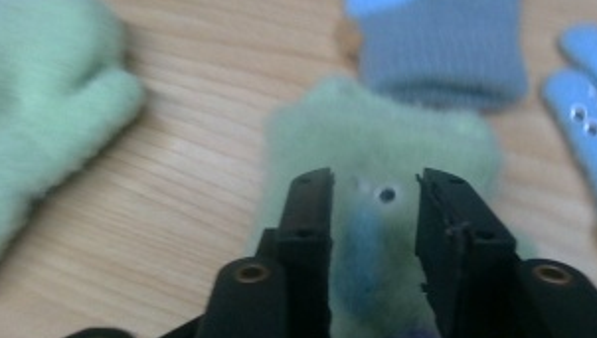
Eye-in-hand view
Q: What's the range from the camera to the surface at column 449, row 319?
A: 0.074 metres
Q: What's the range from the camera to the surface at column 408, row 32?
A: 0.156 metres
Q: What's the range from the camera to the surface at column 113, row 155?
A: 0.160 metres
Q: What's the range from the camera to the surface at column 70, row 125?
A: 0.146 metres
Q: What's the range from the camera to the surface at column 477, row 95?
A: 0.144 metres
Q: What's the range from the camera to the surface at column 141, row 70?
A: 0.178 metres
